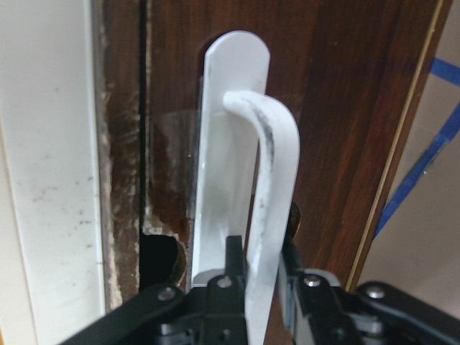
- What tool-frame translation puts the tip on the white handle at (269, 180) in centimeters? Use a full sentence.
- Expressed in the hand's own frame, the displacement to the white handle at (269, 180) is 0.1 cm to the right, 4.3 cm up and 3.5 cm back.
